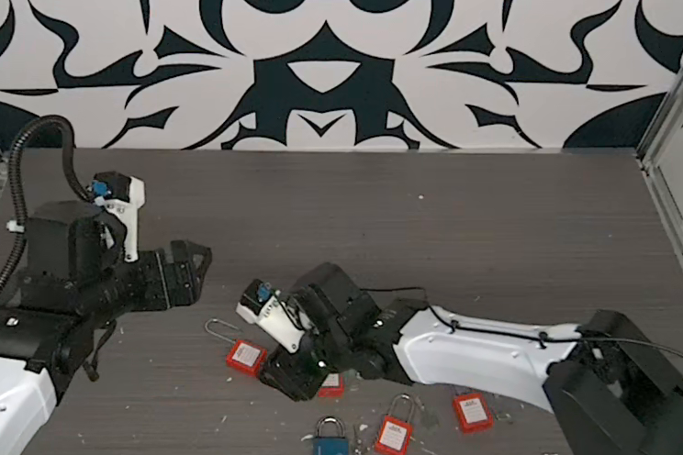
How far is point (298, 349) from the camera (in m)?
0.83
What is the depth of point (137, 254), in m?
0.71
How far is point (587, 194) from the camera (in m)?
1.20
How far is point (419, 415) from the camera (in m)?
0.93
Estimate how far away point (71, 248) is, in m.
0.60
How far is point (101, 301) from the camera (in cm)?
65.3
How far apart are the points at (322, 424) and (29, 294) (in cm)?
45.5
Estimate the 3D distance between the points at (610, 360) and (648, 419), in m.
0.06
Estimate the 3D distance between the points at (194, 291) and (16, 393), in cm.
23.7
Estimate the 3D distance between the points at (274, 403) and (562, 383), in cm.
50.6
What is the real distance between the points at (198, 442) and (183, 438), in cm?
2.4
